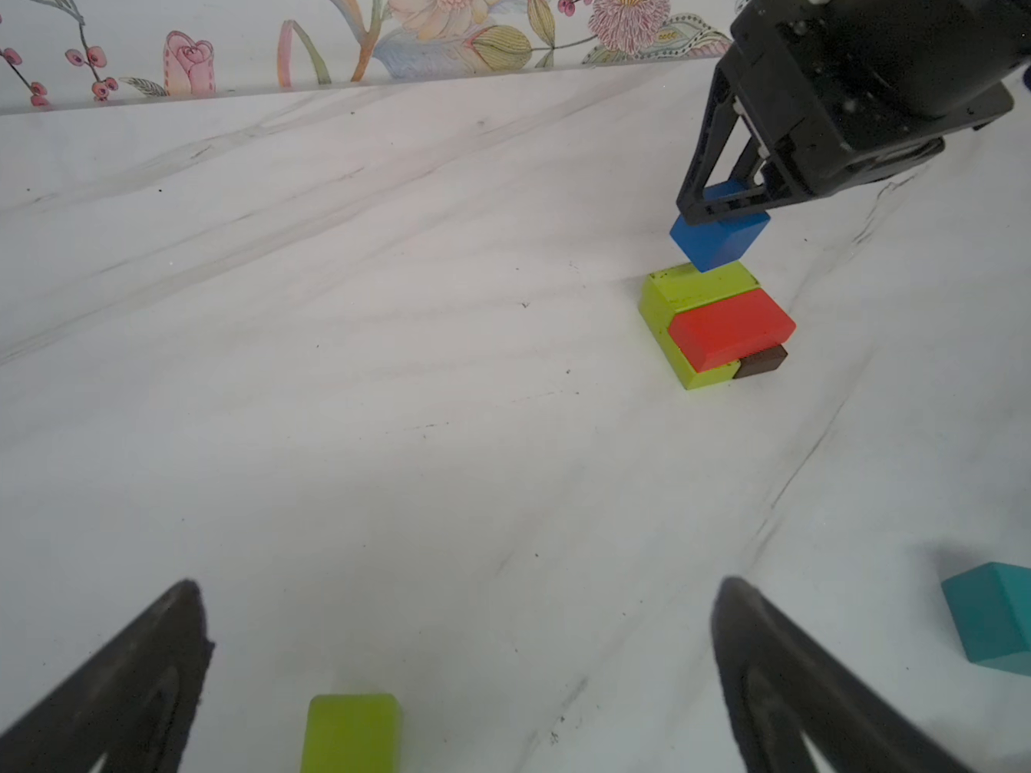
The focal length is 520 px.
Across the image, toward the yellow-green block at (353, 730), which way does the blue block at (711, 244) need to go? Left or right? Left
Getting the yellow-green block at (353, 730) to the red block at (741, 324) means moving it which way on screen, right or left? Right
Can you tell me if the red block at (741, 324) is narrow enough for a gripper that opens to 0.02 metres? No
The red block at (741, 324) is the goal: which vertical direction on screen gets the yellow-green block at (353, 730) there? Up
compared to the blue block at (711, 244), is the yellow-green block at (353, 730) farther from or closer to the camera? Closer
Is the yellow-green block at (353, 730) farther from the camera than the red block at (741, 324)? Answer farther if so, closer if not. Closer
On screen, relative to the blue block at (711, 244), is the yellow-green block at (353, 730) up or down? Down
